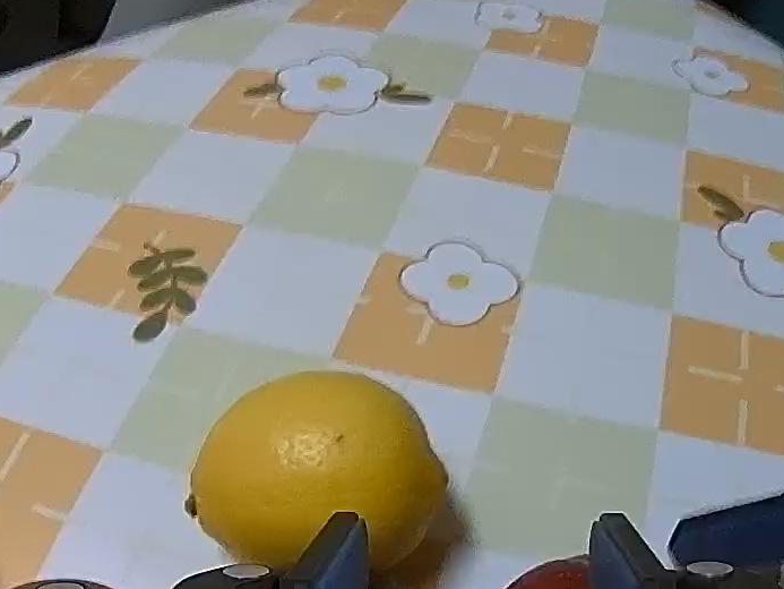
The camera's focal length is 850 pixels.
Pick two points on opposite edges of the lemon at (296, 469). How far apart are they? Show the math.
Actual size ~ 6.3 cm
Opposite edges: (192, 468), (444, 471)
Size in pixels = sqrt((444 - 192)**2 + (471 - 468)**2) = 252 px
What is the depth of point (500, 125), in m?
0.373
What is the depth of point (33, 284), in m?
0.283
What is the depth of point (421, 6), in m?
0.448
